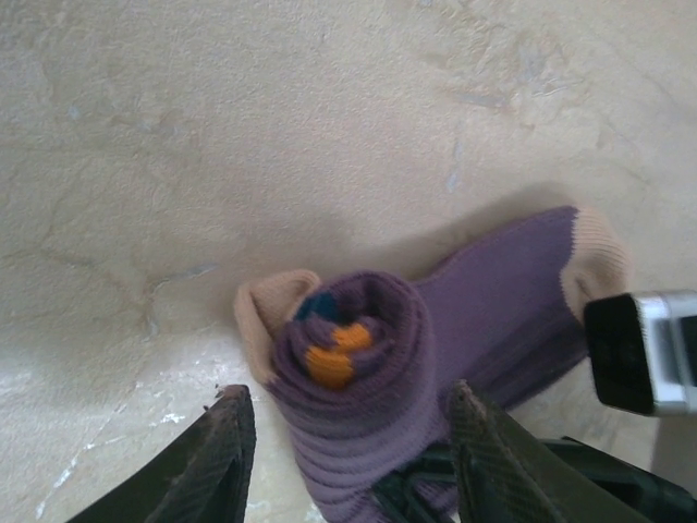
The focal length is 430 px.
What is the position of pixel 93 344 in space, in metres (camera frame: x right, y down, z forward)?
(-0.069, 0.024, 0.115)

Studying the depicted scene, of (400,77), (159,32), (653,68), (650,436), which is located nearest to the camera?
(159,32)

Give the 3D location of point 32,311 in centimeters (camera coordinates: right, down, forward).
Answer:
(-8.0, 1.3, 10.8)

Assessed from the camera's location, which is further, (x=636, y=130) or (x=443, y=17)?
(x=636, y=130)

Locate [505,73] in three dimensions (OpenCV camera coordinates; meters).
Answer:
(0.063, -0.072, 0.163)

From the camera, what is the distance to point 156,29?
10.9 cm

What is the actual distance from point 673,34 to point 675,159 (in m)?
0.062

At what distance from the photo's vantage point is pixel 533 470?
0.203 ft

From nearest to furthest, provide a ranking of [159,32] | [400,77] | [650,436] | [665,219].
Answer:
1. [159,32]
2. [400,77]
3. [665,219]
4. [650,436]

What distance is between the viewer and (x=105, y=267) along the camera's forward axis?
0.372 ft

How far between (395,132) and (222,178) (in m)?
0.061

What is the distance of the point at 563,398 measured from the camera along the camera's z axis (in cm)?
21.6

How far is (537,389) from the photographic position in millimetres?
188

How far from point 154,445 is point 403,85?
0.140 meters

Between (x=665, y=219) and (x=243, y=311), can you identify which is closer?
(x=243, y=311)

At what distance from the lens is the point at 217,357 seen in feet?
0.432

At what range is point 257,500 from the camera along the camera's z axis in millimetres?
146

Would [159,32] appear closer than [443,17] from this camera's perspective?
Yes

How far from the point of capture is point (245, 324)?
0.123 meters

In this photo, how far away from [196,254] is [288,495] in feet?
0.307

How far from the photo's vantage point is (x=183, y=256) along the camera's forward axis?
0.122 metres

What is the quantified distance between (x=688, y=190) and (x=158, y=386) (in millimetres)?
282

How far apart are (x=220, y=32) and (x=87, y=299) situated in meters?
0.081
